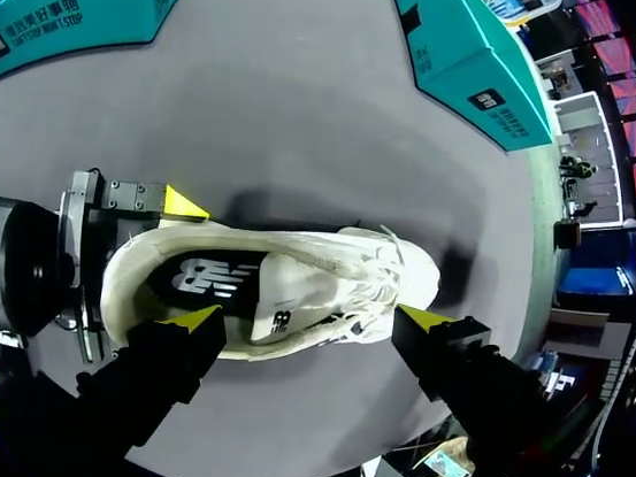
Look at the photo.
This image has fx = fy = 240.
The range from the camera to pixel (217, 417) is 0.19 metres.
Measured in 3D, the distance from pixel (217, 417) to the sneaker near (281, 274) is 0.20 metres.
The real-world distance between pixel (263, 71) and pixel (147, 106) is approximately 0.12 metres.
Pixel (282, 366) lies at a distance from pixel (250, 58) of about 0.32 metres.
Out of the sneaker near (281, 274) and pixel (508, 304), the one further from the camera is pixel (508, 304).
The estimated depth of pixel (328, 61) from the camera is 0.24 metres.
By my estimate, pixel (282, 366) is 0.22 metres from the camera.
In this image, the depth of pixel (250, 58) is roughly 0.20 metres.
